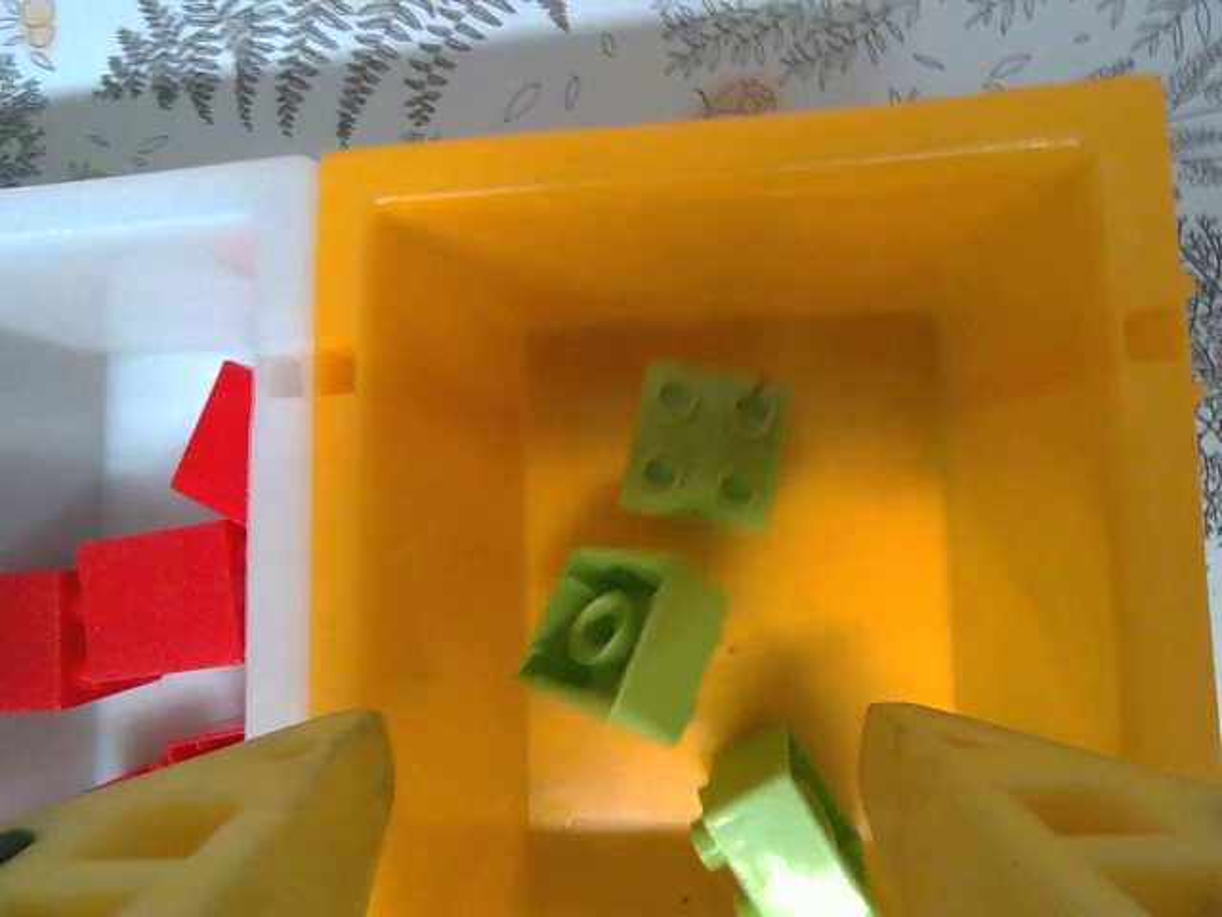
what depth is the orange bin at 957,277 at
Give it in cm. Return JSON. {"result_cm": 14.1}
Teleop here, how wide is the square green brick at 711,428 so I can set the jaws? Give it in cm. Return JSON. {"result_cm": 3.1}
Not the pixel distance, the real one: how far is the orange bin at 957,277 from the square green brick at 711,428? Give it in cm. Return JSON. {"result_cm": 5.6}
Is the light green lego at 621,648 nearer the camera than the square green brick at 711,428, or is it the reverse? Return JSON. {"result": "light green lego"}
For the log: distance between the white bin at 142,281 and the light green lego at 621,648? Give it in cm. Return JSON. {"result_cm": 11.1}
